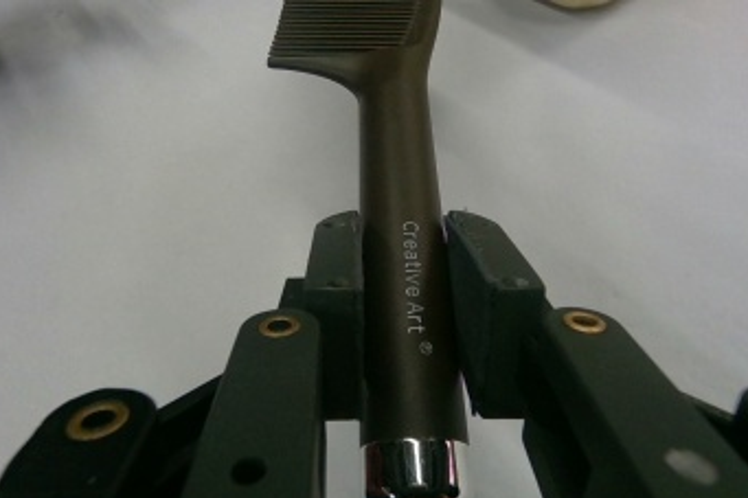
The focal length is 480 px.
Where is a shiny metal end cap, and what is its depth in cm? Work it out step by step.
Pixel: (413, 466)
Edges: (365, 472), (461, 472)
Size in pixels = 461 − 365 = 96 px
True size ≈ 1.5 cm
Distance from the camera = focal length × true size ÷ size in pixels = 480 × 1.5 ÷ 96 = 7.5 cm
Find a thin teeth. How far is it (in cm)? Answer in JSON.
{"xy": [323, 27], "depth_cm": 13.1}
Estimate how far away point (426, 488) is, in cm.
7.2
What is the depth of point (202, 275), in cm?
19.6
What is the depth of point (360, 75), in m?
0.117
